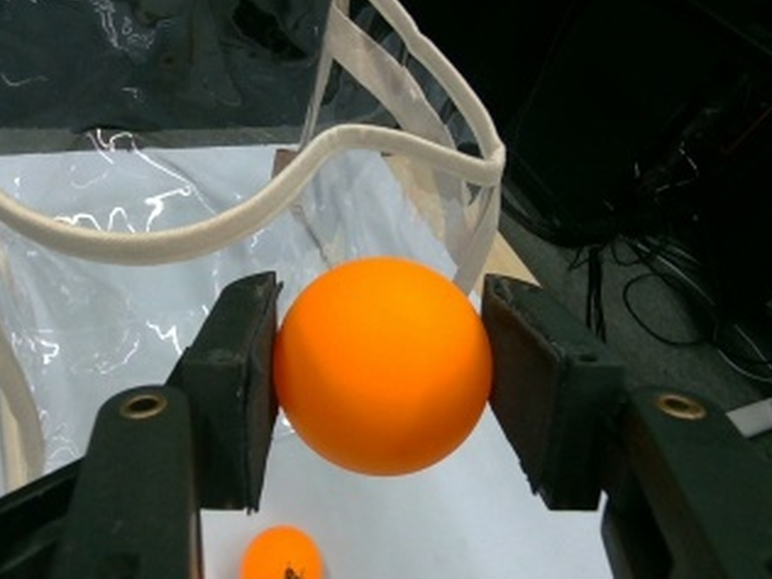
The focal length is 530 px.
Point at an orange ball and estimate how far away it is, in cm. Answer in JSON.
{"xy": [282, 555], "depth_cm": 24.9}
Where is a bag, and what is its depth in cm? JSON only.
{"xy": [206, 138], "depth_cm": 47.5}
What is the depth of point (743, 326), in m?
1.552
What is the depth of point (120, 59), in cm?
35.3
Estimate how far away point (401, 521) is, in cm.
31.1
